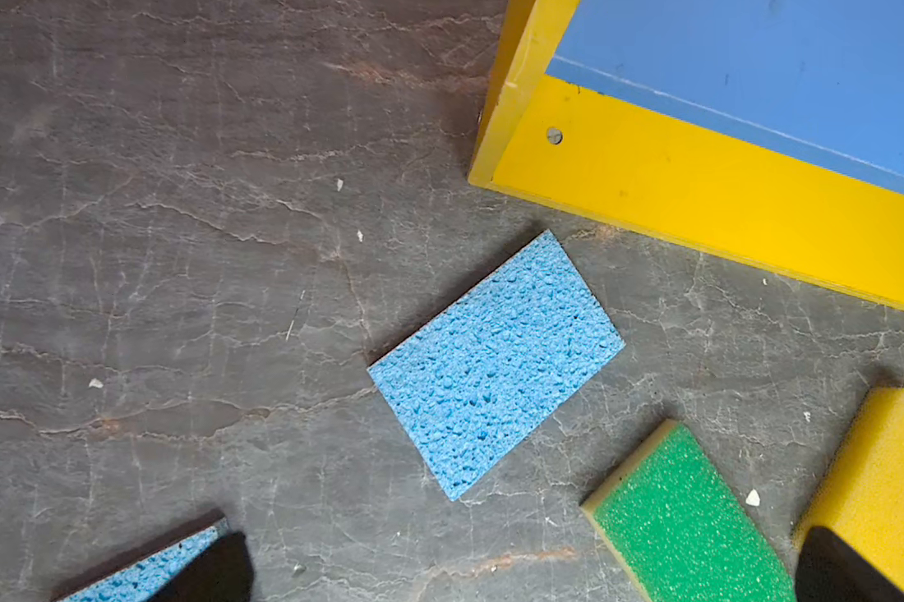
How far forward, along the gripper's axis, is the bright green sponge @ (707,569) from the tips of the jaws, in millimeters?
The bright green sponge @ (707,569) is 125 mm ahead.

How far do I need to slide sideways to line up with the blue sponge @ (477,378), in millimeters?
Close to 24 mm to the left.

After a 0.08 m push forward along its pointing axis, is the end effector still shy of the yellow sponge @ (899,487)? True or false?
true

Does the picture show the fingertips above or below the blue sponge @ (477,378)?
In the picture, the fingertips are below the blue sponge @ (477,378).

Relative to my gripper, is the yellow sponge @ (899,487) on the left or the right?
That's right.

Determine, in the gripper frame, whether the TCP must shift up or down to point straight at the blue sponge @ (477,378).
For pointing at the blue sponge @ (477,378), the required vertical shift in the gripper frame is down.

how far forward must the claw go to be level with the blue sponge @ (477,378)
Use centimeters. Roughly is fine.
Looks like 17 cm.

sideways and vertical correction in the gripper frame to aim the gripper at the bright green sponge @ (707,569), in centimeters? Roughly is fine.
To center the bright green sponge @ (707,569) on the tool axis, the gripper moves 10 cm to the right and 18 cm down.

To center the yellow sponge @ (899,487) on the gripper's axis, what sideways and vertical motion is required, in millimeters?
The in-plane displacement from the gripper axis to the yellow sponge @ (899,487) amounts to 214 mm to the right and 170 mm down.

